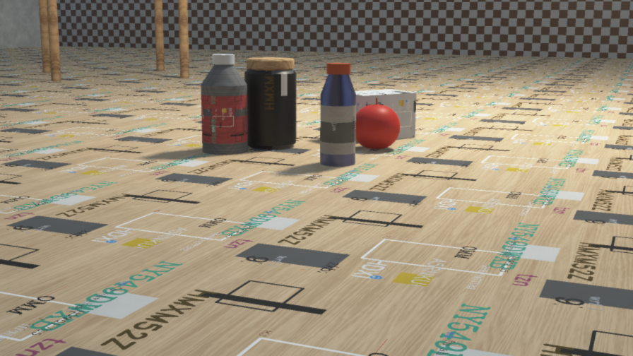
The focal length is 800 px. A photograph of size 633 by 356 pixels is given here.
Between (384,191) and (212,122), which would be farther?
(212,122)

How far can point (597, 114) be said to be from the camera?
5.125 feet

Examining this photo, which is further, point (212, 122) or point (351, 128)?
point (212, 122)

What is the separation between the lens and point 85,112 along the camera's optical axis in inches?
61.10

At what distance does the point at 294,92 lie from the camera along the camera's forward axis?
44.34 inches

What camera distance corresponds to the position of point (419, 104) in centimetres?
172.6

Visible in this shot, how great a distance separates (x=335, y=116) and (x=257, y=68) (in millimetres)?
176

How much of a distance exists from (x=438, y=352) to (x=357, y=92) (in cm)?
80.4

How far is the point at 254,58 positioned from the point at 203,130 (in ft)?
0.407

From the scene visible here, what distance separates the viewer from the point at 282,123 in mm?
1116

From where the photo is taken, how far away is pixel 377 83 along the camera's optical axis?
7.518 ft

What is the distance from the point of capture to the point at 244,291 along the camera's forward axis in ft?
1.767

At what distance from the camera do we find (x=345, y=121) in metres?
0.987

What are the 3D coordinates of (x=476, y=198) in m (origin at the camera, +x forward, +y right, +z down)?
(0.821, 0.165, 0.021)

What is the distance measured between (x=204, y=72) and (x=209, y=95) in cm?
170.3

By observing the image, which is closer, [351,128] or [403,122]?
[351,128]

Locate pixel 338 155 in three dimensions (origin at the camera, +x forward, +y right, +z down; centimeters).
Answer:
(99.4, 2.7, -2.9)
